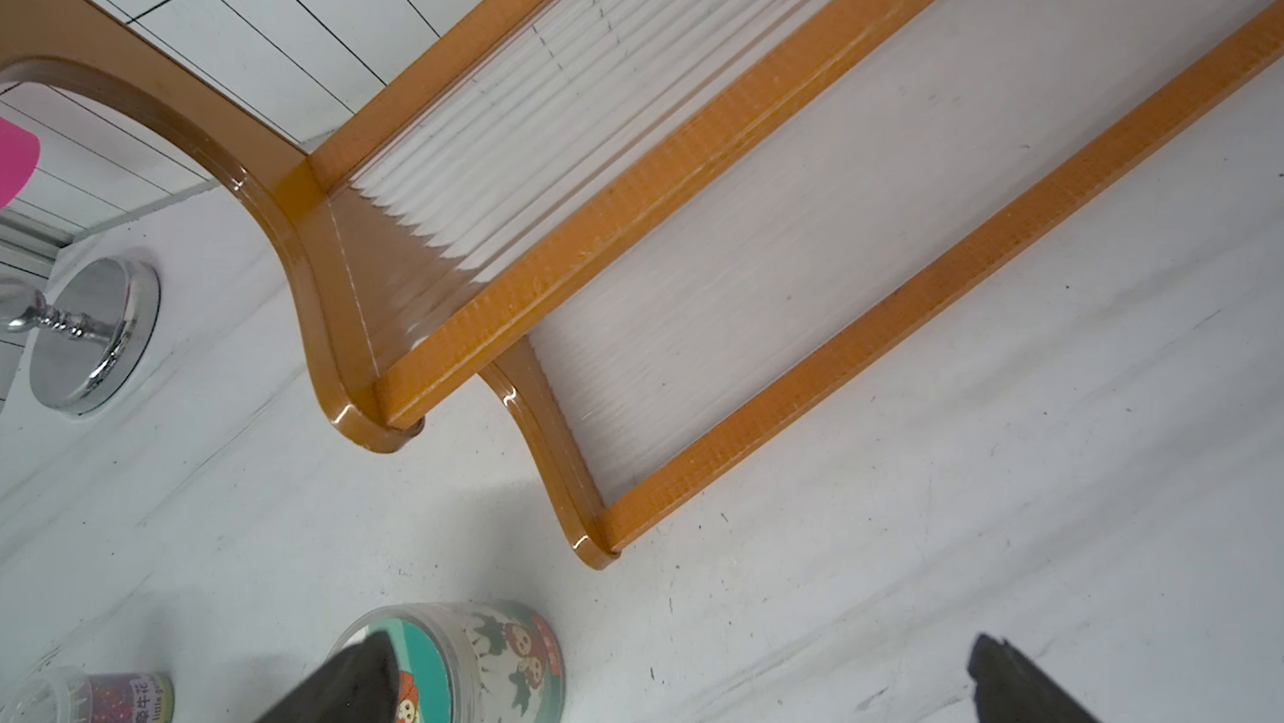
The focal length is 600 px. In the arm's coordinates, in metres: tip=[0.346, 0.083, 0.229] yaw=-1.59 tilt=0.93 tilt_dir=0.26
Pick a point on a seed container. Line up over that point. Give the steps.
Seed container: at (494, 680)
Spot straight below the gripper: (837, 640)
Error right in the image ≈ -0.147 m
Error up in the image ≈ -0.018 m
Image right, in the arm's axes = (cos(yaw), sin(yaw)) = (cos(-1.59), sin(-1.59)) = (-0.019, -1.000)
Image up, in the arm's axes = (-sin(yaw), cos(yaw)) = (1.000, -0.019)
Move = error right × image right + error up × image up = -0.147 × (-0.019, -1.000) + (-0.018) × (1.000, -0.019) = (-0.015, 0.147) m
New position = tip + move = (0.346, 0.083) + (-0.015, 0.147) = (0.331, 0.230) m
Length of the move = √((-0.015)² + 0.147²) = 0.148 m
Lined up to begin with (within 0.02 m)? 0.148 ≥ 0.02, so no
